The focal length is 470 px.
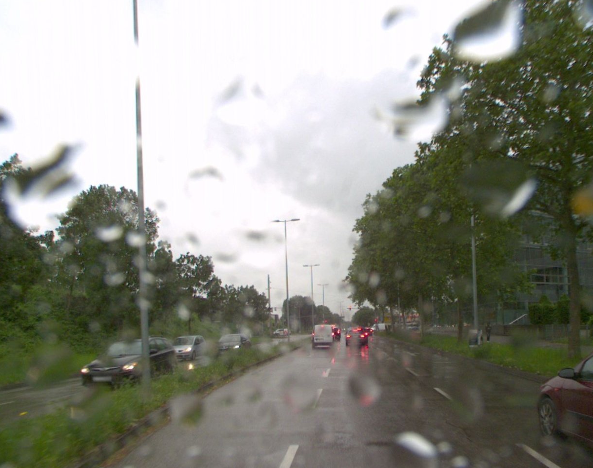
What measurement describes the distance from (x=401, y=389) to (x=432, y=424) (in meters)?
4.14

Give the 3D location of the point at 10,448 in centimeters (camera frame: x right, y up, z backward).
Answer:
(-284, -208, -442)

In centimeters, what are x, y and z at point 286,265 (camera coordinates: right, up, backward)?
(-77, -259, -3835)

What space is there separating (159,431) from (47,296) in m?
40.5

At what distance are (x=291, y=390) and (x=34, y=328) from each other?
26.8m

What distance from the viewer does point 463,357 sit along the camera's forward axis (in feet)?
69.1

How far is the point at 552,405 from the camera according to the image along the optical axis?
5.76 m

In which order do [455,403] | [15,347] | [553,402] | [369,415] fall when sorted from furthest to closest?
[15,347] > [455,403] > [369,415] > [553,402]

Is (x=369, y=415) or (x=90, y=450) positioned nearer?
(x=90, y=450)

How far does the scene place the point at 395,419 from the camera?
7.50 m

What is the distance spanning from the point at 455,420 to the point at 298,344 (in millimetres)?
30923

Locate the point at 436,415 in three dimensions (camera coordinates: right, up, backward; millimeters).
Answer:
(2437, -3097, -7755)

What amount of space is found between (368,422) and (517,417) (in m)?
2.56

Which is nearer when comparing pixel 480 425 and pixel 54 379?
pixel 480 425

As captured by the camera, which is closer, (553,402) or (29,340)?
(553,402)

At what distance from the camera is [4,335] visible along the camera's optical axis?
2835 centimetres

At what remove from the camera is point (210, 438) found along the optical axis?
6.35 m

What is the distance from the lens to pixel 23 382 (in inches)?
666

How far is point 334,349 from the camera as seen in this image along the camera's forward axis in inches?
1370

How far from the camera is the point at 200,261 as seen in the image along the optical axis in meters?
48.9

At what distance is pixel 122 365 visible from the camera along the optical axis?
1369cm

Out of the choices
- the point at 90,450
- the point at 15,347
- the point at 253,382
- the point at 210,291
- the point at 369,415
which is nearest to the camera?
the point at 90,450

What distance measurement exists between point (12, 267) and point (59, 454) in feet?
52.7
